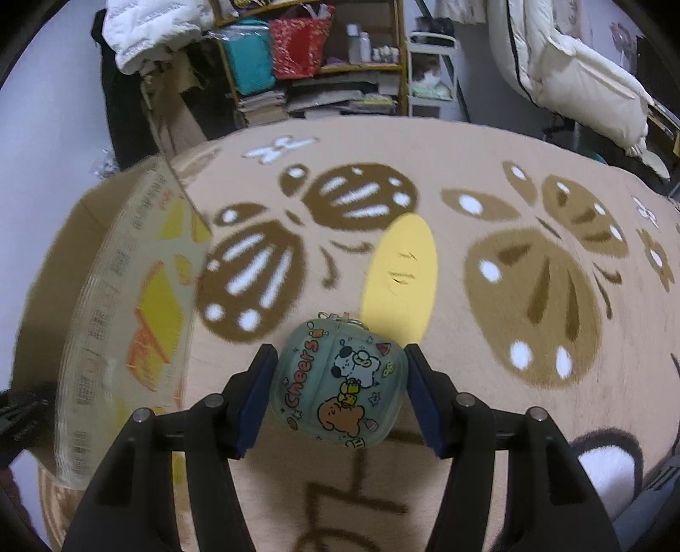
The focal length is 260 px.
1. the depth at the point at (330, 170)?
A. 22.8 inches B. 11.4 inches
B
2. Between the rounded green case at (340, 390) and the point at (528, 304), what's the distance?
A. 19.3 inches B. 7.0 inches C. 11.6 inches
B
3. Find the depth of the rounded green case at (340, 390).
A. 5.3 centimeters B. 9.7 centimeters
B
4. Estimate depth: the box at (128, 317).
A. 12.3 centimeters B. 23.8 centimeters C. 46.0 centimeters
A
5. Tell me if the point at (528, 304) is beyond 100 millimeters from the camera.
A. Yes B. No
A
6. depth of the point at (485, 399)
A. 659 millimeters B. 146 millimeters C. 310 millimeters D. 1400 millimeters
B
